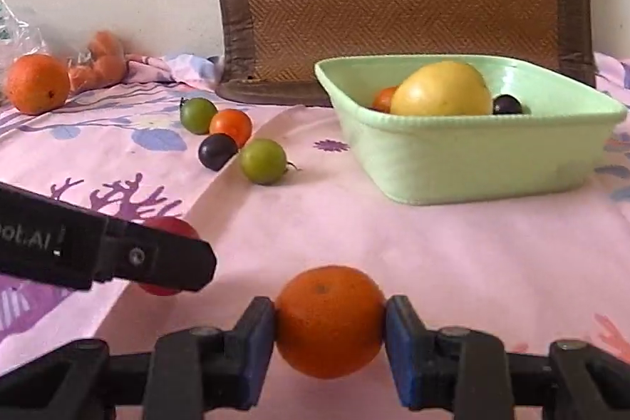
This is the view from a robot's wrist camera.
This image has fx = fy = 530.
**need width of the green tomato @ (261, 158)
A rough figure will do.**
The breadth of the green tomato @ (261, 158) is about 3 centimeters.

